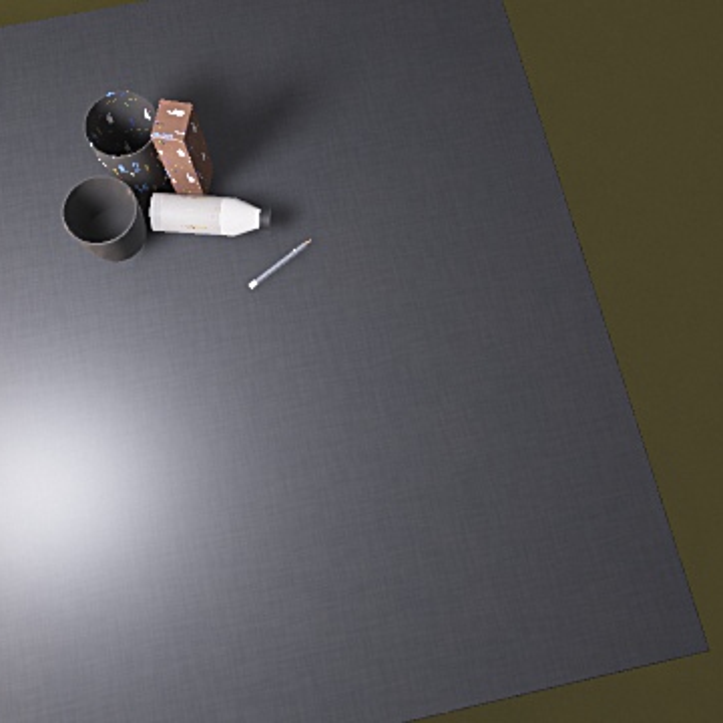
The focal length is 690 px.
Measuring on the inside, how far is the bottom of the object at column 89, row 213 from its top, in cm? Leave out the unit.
7
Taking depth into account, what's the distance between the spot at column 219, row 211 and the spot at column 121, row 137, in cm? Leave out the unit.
18
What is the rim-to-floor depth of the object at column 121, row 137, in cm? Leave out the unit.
11
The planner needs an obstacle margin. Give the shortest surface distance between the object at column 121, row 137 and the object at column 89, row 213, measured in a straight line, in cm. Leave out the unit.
1
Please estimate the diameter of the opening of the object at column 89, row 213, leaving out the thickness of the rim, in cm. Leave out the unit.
9
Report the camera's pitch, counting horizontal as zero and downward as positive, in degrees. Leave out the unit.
77
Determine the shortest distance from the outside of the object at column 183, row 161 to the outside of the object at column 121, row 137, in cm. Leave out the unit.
1
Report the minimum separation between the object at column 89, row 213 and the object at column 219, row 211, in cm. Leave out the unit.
1
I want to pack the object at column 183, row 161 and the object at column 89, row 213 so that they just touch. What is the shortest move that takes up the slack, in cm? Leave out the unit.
5
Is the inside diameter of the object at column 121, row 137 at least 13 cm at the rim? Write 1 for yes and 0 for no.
0
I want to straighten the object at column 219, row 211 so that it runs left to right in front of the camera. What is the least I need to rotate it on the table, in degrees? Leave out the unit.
3
